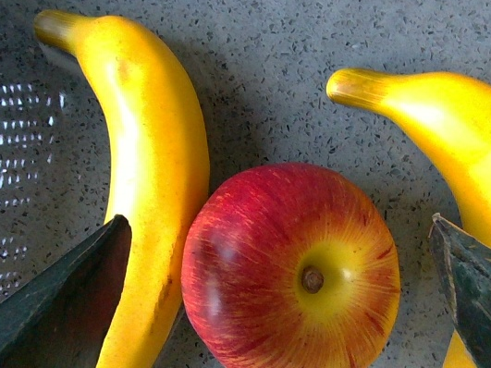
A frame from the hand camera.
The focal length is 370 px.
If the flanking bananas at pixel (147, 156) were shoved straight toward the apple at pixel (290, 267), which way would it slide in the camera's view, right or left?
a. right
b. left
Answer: a
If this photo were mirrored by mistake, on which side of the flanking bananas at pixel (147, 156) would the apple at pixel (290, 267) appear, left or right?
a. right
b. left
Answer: b
